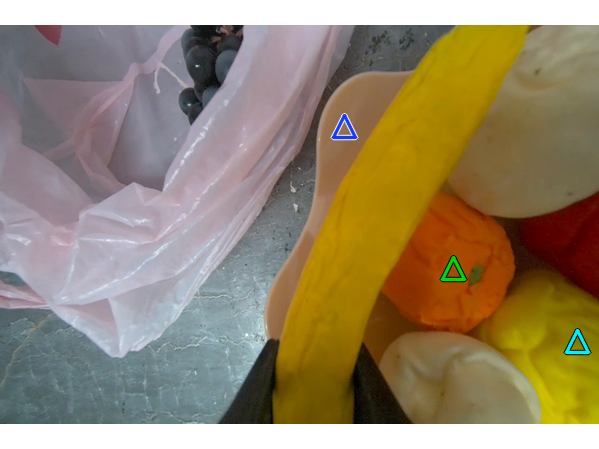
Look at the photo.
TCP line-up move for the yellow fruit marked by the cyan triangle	108 millimeters to the right, 1 millimeter up
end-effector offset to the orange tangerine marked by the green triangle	58 millimeters to the right, 25 millimeters up, 17 millimeters forward
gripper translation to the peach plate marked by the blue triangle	14 millimeters to the right, 74 millimeters up, 50 millimeters forward
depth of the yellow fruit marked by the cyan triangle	97 millimeters
